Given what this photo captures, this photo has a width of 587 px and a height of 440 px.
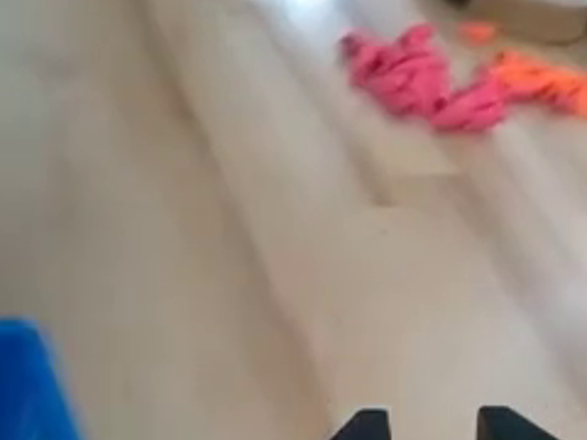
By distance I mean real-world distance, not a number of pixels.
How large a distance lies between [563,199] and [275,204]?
175 millimetres

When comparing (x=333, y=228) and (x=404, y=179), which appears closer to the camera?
(x=333, y=228)

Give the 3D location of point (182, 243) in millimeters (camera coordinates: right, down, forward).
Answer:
(-44, 10, 329)

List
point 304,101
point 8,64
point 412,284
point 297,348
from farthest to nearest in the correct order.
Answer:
point 304,101
point 8,64
point 412,284
point 297,348

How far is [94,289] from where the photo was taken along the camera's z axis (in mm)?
298

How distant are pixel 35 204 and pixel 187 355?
3.69 inches

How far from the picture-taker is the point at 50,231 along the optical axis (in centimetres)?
31.6

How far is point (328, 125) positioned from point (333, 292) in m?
0.129

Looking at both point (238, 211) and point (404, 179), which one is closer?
point (238, 211)

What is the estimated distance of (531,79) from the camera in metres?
0.523

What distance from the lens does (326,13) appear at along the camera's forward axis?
1.769 ft

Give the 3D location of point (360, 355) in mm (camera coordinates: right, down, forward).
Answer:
(26, 53, 304)

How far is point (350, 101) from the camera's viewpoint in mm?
456

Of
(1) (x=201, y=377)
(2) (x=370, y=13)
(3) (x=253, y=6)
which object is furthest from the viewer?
(2) (x=370, y=13)

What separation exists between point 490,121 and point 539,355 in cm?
18.3

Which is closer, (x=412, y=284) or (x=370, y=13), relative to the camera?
(x=412, y=284)

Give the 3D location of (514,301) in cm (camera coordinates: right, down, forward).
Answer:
(10.1, 3.7, 35.4)

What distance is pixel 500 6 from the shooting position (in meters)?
0.588

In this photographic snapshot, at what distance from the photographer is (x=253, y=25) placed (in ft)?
1.625

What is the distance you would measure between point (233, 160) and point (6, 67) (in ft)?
0.378

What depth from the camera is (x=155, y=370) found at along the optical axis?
0.275 metres

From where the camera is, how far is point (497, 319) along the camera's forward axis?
0.341 metres

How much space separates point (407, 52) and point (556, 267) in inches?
7.32
